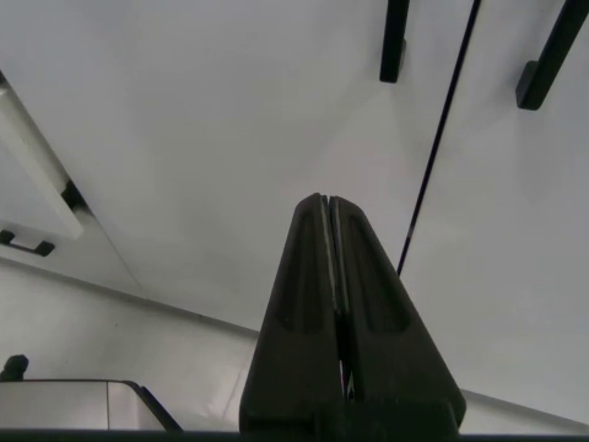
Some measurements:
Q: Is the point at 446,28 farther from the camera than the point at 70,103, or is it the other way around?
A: the point at 70,103
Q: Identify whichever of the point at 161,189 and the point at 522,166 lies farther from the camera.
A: the point at 161,189
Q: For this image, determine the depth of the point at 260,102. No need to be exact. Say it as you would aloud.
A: two hundred ninety-six millimetres
